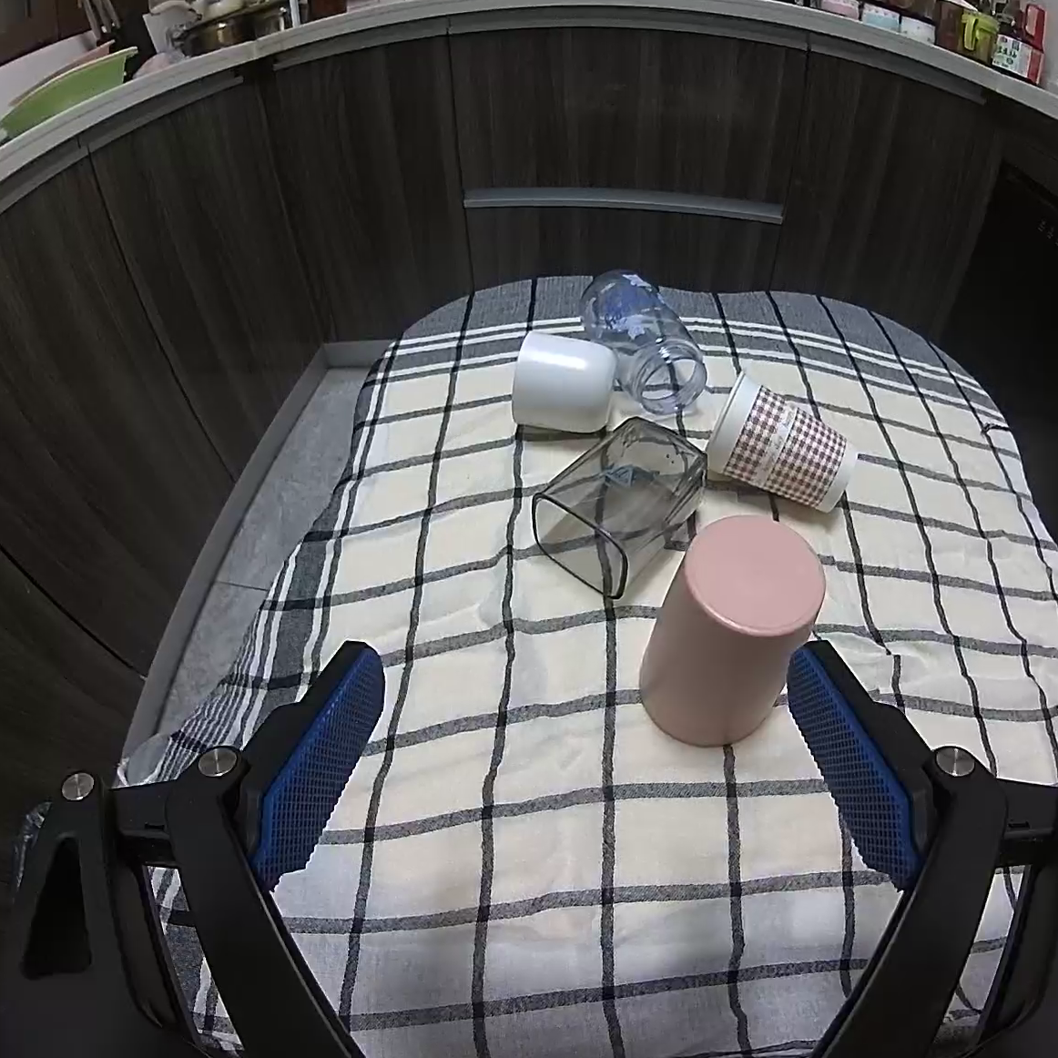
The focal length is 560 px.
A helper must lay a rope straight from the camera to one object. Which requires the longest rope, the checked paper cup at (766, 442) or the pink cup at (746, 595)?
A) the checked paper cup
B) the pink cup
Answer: A
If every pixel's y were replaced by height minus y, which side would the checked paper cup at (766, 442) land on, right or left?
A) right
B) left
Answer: A
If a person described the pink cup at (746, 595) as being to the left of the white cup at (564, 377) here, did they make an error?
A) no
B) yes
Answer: B
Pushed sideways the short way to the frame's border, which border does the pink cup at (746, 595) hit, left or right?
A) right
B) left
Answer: A
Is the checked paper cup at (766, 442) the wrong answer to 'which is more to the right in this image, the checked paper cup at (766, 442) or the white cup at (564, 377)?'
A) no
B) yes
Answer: A
